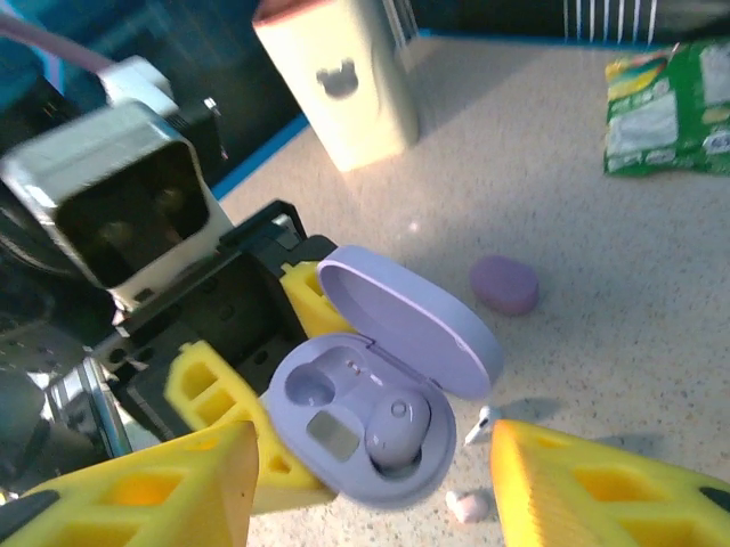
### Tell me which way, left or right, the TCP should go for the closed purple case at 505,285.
right

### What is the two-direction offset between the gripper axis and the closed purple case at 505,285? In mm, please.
111 mm to the right, then 94 mm down

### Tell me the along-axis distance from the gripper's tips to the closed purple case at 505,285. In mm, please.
255 mm

